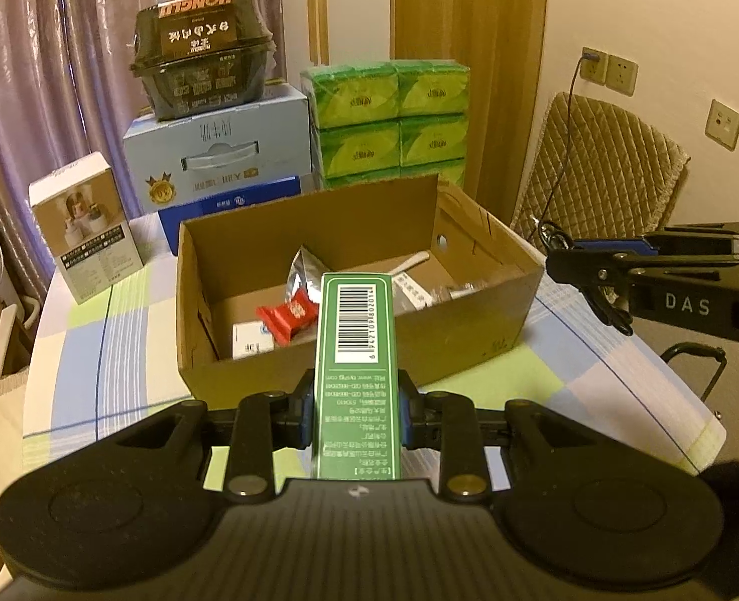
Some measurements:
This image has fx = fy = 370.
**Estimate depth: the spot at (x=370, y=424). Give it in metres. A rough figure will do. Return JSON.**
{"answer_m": 0.12}

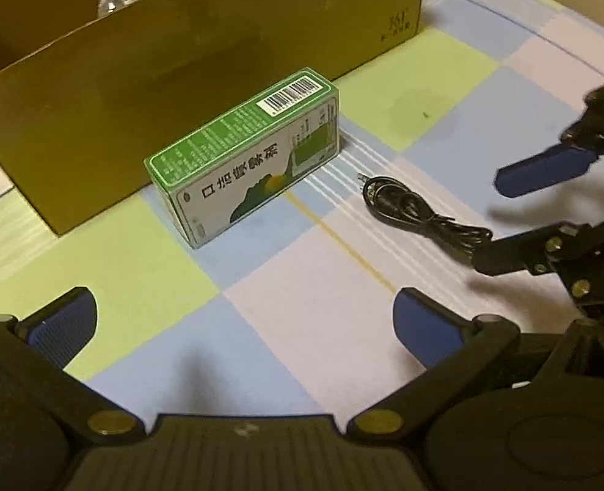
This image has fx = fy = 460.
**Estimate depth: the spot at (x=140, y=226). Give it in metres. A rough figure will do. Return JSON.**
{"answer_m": 0.27}

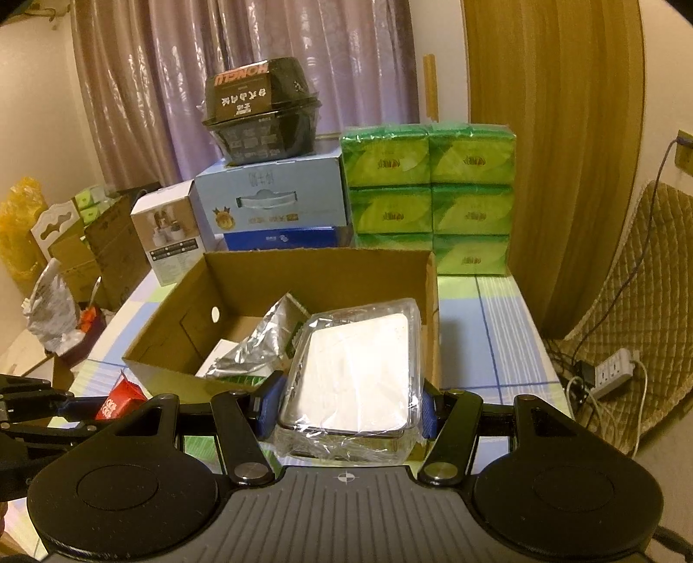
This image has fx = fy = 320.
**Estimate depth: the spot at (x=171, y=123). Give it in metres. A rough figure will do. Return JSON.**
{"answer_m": 1.30}

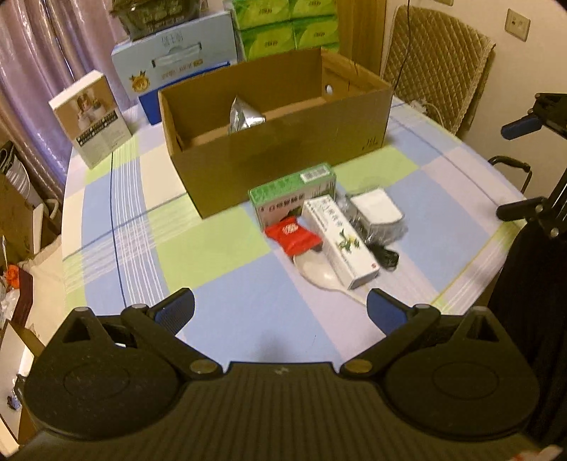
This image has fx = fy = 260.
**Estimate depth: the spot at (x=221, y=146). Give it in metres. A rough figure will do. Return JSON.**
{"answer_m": 0.30}

